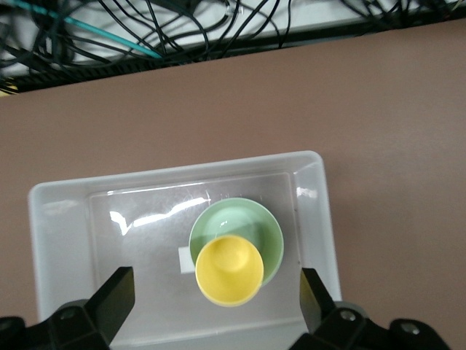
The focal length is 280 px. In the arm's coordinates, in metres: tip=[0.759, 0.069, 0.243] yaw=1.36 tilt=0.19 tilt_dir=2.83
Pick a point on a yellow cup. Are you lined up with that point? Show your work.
Yellow cup: at (228, 262)
Spot straight below the gripper: (224, 244)
Offset right in the image ≈ 0.004 m
Offset up in the image ≈ -0.026 m
Image right, in the arm's axes = (cos(yaw), sin(yaw)) = (cos(1.36), sin(1.36)) = (0.209, 0.978)
Image up, in the arm's axes = (-sin(yaw), cos(yaw)) = (-0.978, 0.209)
Move = offset right · image right + offset up · image up = 0.004 · (0.209, 0.978) + (-0.026) · (-0.978, 0.209) = (0.026, -0.002) m
Goal = tip + move = (0.759, 0.069) + (0.026, -0.002) = (0.785, 0.067) m
Distance to move = √(0.026² + (-0.002)²) = 0.026 m
Lined up (within 0.02 m)? 0.026 ≥ 0.02, so no
